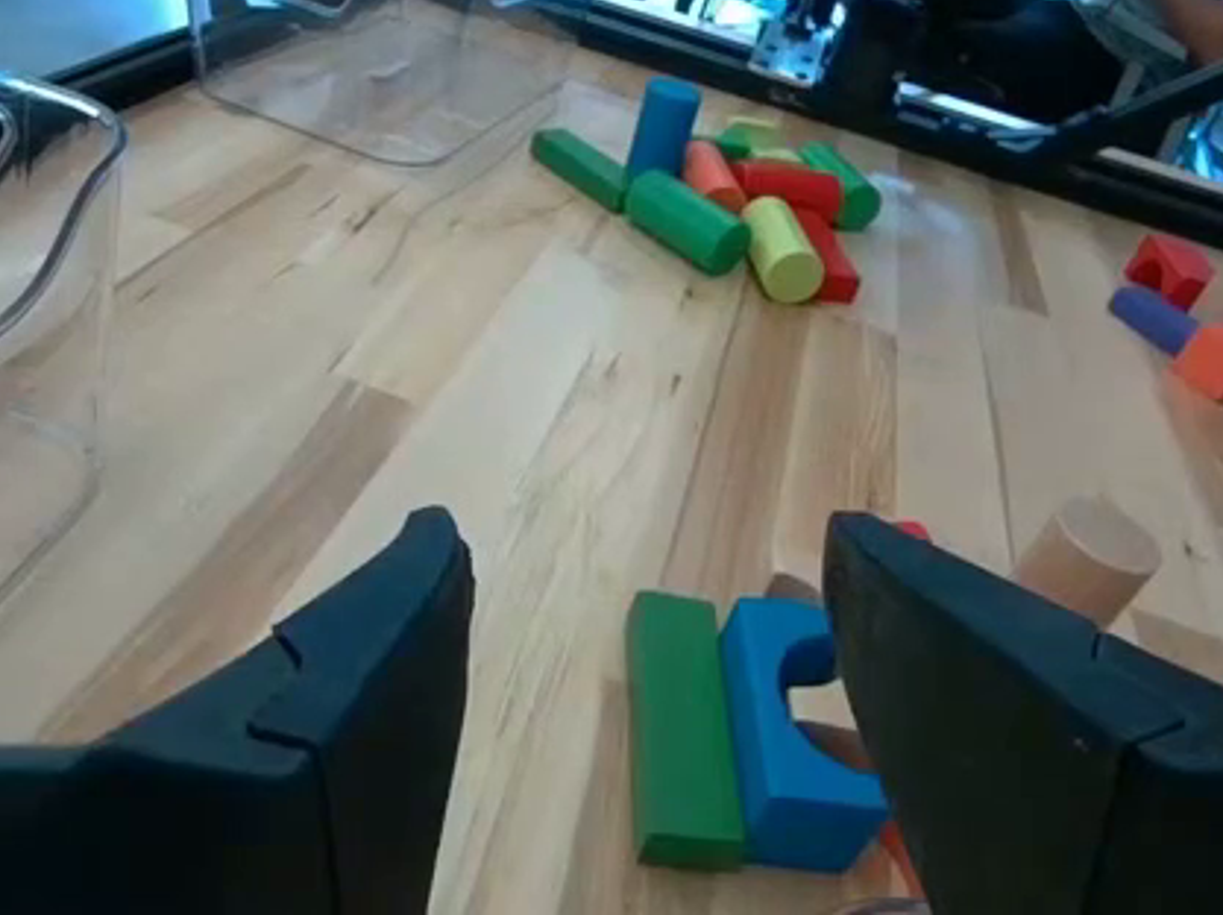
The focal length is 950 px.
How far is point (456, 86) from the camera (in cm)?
57.1
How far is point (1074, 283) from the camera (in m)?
0.572
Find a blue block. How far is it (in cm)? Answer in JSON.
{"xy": [816, 810], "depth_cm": 21.9}
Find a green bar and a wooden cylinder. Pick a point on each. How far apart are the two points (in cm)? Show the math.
Green bar: pixel (690, 837), depth ≈ 22.1 cm
Wooden cylinder: pixel (1089, 561), depth ≈ 26.3 cm
Difference across the image ≈ 13.0 cm
Depth difference = 26.3 − 22.1 = 4.2 cm
Straight-line distance = √(difference across the image² + depth difference²) = √(13.0² + 4.2²) = 13.7 cm
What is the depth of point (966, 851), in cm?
7.7
